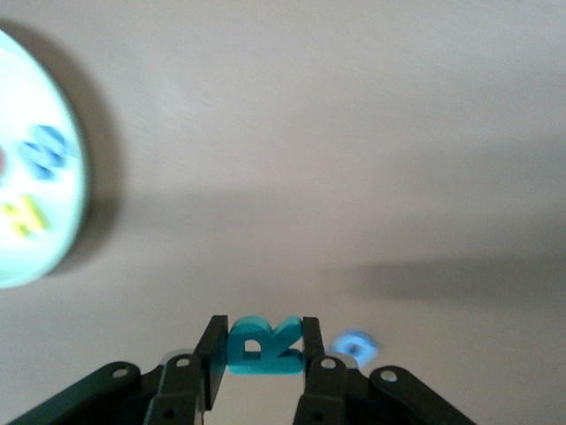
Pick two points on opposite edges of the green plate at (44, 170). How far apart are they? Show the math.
Physical span ≈ 14.3 cm
Edge pixels: (44, 70), (44, 274)
Span in pixels = 274 − 70 = 204 px
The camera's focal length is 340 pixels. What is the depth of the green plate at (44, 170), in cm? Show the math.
Depth = focal length × physical span / span in pixels = 340 × 14.3 / 204 = 23.8 cm
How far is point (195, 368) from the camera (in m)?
0.113
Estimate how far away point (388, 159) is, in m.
0.221
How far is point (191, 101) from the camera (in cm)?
23.2
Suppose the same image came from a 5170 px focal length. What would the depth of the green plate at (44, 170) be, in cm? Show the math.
Depth = focal length × physical span / span in pixels = 5170 × 14.3 / 204 = 362.4 cm
